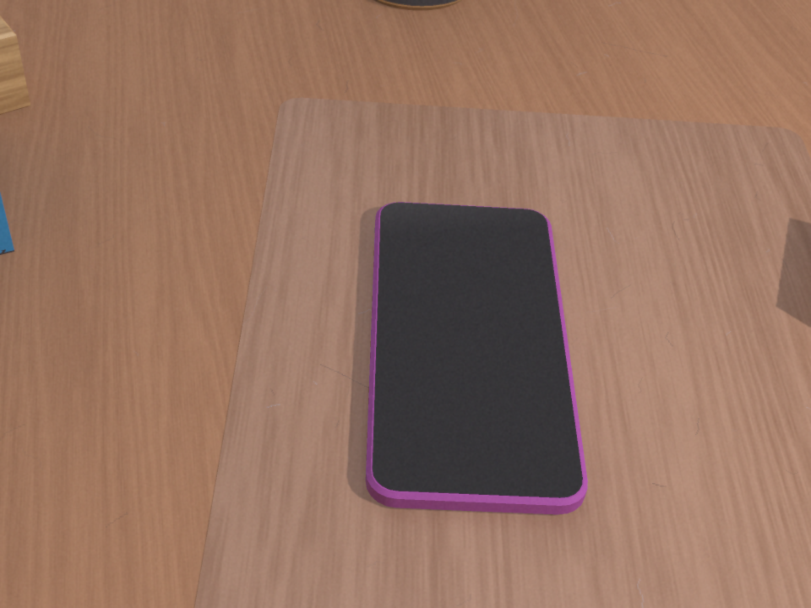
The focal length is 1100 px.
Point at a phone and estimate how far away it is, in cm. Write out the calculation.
Position in the image: (470, 364)
Edge pixels: (370, 354), (570, 361)
Size in pixels = sqrt((570 - 370)**2 + (361 - 354)**2) = 200 px
True size ~ 7.4 cm
Depth = focal length * true size / size in pixels = 1100 * 7.4 / 200 = 40.7 cm
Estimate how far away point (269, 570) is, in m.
0.345
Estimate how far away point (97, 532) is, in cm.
35.1
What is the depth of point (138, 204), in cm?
46.9
